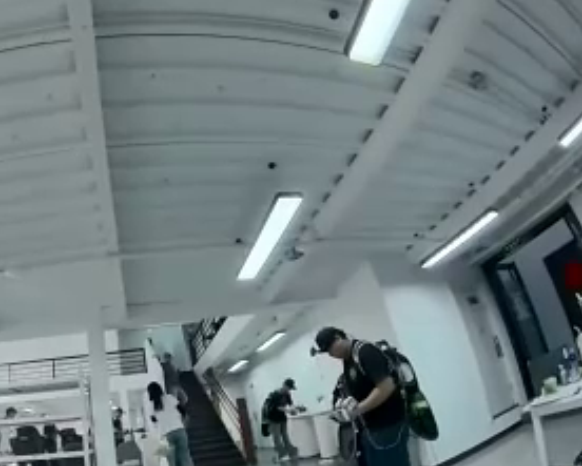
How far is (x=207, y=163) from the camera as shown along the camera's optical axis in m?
2.34

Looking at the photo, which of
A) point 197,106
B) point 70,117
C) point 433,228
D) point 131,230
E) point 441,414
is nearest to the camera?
point 70,117

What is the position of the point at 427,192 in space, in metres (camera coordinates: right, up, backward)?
(1.454, 0.454, -3.684)

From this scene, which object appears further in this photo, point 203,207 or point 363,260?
point 363,260

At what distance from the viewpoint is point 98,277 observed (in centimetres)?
285.2

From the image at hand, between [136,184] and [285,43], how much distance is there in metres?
1.36

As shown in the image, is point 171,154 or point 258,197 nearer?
point 171,154

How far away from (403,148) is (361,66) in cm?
99.4

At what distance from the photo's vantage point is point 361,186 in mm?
2872

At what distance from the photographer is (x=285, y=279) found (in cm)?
403.1

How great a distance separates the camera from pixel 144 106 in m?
1.78

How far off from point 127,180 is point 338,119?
156.3 centimetres

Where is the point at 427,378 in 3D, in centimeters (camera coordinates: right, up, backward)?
(177.7, -164.8, -384.5)

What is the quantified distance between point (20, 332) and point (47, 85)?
3.25 meters

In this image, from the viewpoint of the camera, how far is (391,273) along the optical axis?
451.8cm

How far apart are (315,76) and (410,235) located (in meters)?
2.85

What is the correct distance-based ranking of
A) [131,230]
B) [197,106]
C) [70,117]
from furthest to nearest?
1. [131,230]
2. [197,106]
3. [70,117]

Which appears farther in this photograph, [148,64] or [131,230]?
[131,230]

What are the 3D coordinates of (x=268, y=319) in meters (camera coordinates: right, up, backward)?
(-0.282, -1.244, -4.656)

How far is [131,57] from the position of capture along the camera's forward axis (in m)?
1.53

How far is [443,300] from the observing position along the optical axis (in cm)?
458.8

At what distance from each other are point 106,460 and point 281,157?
3.49 meters

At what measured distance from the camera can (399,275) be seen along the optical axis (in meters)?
4.55
